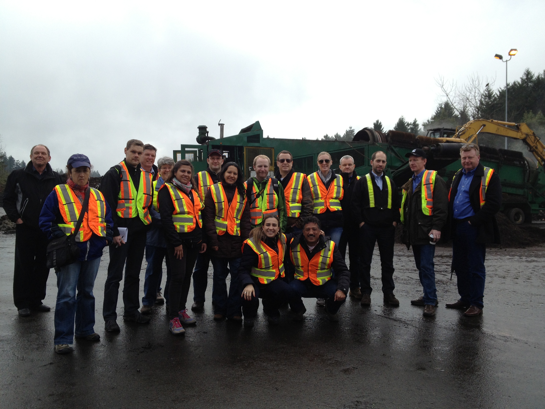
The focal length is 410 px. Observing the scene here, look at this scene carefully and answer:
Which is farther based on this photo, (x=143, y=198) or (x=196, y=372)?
(x=143, y=198)

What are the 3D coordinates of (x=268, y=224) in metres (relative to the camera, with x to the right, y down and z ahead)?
(-0.04, 0.22, 4.50)

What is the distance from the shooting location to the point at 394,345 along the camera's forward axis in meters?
3.94

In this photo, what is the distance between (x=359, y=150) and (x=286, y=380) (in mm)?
12911

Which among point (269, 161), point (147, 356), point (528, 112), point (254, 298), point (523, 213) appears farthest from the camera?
point (528, 112)

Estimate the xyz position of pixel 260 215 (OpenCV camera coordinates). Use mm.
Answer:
(-148, 131, 4992)

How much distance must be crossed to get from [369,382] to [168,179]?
9.30 feet

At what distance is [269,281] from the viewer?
4.54 meters

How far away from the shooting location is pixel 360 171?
14891 millimetres

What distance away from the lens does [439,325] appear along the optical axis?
4.55 metres

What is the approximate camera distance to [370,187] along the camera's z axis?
5.50 meters

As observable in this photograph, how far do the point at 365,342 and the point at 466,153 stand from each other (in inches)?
107

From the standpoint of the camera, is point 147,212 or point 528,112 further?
point 528,112

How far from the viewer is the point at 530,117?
118 feet

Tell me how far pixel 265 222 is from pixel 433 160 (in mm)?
10935

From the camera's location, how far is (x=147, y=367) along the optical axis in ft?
11.2

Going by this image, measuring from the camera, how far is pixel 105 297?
173 inches

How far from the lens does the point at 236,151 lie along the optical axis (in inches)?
582

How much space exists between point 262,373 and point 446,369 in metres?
1.53

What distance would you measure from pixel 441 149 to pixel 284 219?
10.1 meters

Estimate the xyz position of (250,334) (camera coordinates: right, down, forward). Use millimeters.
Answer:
(-225, 1348, 4258)

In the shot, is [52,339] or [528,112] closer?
[52,339]

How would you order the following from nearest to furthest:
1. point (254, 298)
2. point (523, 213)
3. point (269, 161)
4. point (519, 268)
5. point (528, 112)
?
point (254, 298) → point (269, 161) → point (519, 268) → point (523, 213) → point (528, 112)
